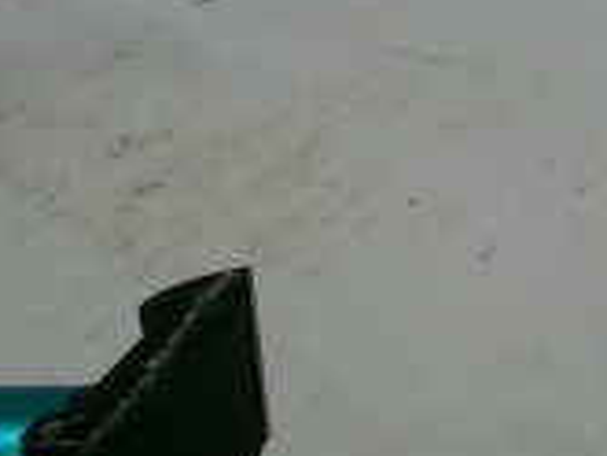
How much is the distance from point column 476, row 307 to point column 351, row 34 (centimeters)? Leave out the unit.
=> 15.8
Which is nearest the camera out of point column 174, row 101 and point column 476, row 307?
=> point column 476, row 307
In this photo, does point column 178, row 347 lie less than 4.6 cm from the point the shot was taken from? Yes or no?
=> No
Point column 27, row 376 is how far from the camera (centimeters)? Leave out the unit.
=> 19.9
